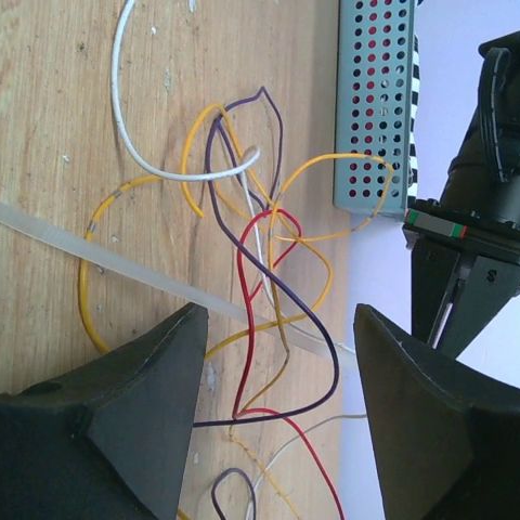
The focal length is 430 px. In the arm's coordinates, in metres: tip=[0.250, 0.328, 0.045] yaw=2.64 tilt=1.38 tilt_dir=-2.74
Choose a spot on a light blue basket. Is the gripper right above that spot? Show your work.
Light blue basket: pixel (375, 33)
Where the gripper would land: (169, 310)
Gap right in the image ≈ 0.329 m
Gap up in the image ≈ 0.273 m
Image right, in the arm's axes = (cos(yaw), sin(yaw)) = (cos(2.64), sin(2.64)) = (-0.877, 0.481)
Image up, in the arm's axes = (-sin(yaw), cos(yaw)) = (-0.481, -0.877)
Move = gap right * image right + gap up * image up = 0.329 * (-0.877, 0.481) + 0.273 * (-0.481, -0.877) = (-0.420, -0.081) m
New position = tip + move = (0.250, 0.328) + (-0.420, -0.081) = (-0.170, 0.247) m
Distance to move = sqrt((-0.420)^2 + (-0.081)^2) = 0.428 m
Lined up (within 0.02 m)? 0.428 >= 0.02, so no
